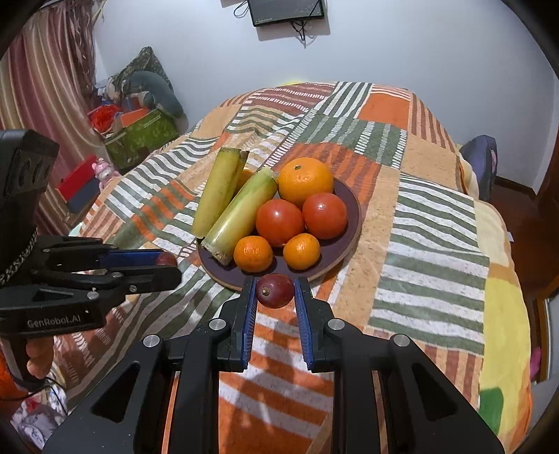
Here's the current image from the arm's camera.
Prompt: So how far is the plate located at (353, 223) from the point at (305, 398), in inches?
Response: 6.5

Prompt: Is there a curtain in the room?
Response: Yes, a curtain hangs on the left side of the room.

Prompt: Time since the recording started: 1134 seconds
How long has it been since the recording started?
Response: It has been 1134 seconds since the recording started.

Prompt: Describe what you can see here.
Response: A dark gripper reaches over a patterned fabric with stripes and patches, with a small dark red ball near its fingertips. Round red and orange items and two long green ones sit on a dark dish. Behind them are a pale wall, a curtain and a pile of belongings on the left.

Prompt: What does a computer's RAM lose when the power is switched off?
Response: The data stored in it

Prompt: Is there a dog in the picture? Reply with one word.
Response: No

